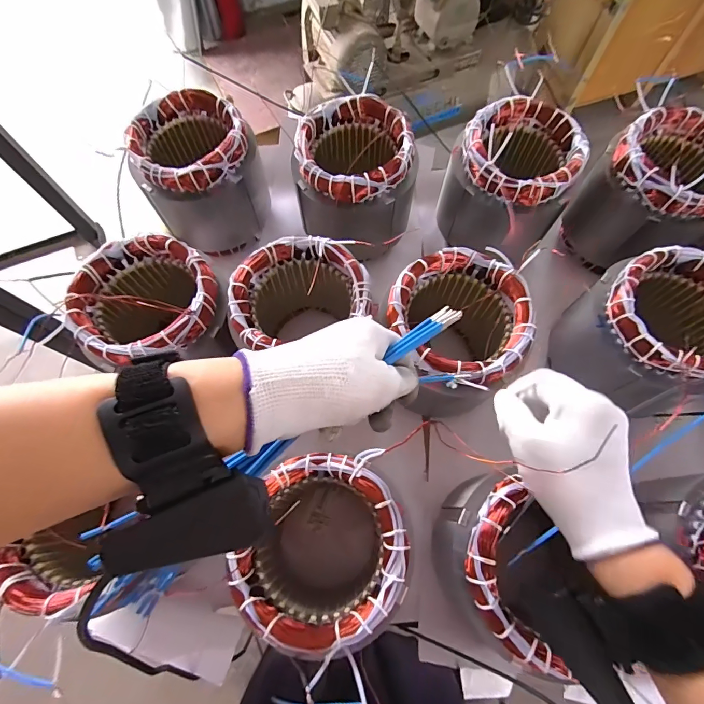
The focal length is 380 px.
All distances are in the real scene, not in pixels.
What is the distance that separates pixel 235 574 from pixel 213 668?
0.17 meters

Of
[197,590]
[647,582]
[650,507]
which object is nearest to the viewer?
[647,582]

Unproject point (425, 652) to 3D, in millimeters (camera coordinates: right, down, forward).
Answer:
(72, 296, 379)

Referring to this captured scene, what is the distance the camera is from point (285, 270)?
1.403ft

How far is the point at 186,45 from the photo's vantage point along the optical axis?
1.97 m

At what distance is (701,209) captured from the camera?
1.400 feet

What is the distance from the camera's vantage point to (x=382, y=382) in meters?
0.21

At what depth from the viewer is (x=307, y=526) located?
0.45 m

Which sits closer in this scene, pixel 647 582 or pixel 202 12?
pixel 647 582

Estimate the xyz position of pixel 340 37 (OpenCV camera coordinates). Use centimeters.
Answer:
(-3.3, -93.6, 114.4)

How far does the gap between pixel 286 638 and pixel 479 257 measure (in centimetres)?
36.5

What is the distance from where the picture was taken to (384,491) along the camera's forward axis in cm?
31.2

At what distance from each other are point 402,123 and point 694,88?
243.8 cm

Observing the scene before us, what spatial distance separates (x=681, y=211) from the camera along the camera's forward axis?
1.422 ft

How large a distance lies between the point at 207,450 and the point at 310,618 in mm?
208

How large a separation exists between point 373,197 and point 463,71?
4.443ft

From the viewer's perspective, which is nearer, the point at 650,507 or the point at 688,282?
the point at 650,507

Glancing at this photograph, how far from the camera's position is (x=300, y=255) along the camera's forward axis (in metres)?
0.42

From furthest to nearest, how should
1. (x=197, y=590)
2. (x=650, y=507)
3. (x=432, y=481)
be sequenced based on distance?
1. (x=432, y=481)
2. (x=197, y=590)
3. (x=650, y=507)

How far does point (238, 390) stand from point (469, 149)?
41.3cm

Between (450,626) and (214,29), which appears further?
(214,29)

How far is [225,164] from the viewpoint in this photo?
0.45 m

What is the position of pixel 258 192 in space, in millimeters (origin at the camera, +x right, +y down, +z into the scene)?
(-130, -223, 536)
